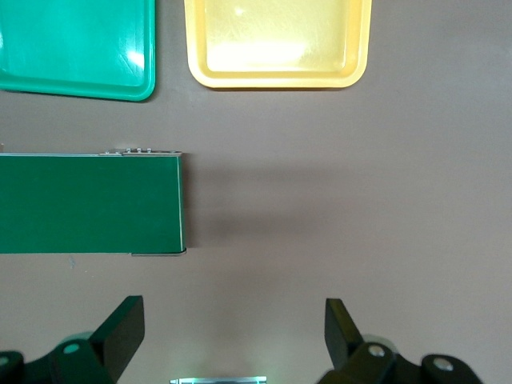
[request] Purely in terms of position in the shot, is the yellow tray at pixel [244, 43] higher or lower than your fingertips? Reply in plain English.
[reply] In the shot, the yellow tray at pixel [244, 43] appears higher than the fingertips.
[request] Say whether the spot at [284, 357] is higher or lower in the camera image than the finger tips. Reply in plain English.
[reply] In the camera image, the spot at [284, 357] appears lower than the finger tips.
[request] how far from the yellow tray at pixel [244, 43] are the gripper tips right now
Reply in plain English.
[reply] Straight-line range from the fingertips to the yellow tray at pixel [244, 43]: 418mm.
